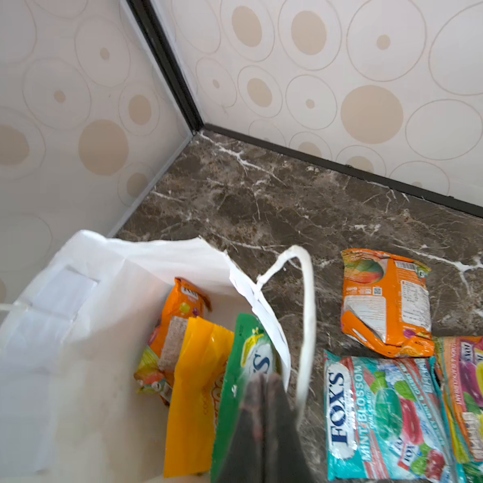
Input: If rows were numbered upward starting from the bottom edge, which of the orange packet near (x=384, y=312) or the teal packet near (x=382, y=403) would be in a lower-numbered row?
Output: The teal packet.
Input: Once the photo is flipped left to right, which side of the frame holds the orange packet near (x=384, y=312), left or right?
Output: Left.
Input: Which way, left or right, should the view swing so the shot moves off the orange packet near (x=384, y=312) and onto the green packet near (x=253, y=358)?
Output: Left.
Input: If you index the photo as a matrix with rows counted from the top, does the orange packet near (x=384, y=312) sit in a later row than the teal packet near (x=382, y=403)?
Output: No.
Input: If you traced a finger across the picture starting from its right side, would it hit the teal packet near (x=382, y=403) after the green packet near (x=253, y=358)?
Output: No.
